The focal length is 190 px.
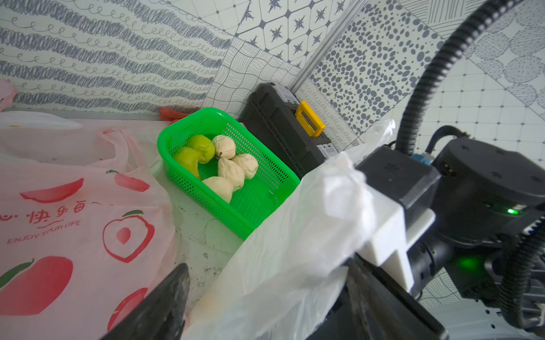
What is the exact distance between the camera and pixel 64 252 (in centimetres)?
22.3

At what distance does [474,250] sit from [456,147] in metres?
0.093

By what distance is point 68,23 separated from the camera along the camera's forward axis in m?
0.316

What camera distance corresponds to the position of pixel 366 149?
0.332 ft

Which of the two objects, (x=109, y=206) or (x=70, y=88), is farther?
(x=70, y=88)

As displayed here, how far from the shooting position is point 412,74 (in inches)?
23.79

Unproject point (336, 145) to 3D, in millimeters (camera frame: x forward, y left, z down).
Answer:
(785, -278, -76)

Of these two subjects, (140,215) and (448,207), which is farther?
(140,215)

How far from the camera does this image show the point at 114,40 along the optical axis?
0.369 m

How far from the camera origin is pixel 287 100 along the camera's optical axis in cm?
70.2

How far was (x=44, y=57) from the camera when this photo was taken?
1.084ft

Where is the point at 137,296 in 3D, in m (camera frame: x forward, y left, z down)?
(0.240, 0.164, 0.154)

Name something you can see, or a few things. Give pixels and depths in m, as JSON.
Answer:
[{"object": "green basket", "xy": [262, 202], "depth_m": 0.586}, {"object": "pink plastic bag", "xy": [74, 212], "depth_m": 0.251}]

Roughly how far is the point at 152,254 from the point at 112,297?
2.36 inches

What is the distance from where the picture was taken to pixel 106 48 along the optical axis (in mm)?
370

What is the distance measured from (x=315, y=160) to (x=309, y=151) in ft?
0.104

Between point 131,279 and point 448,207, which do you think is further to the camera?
point 131,279

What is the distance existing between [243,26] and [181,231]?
495 mm
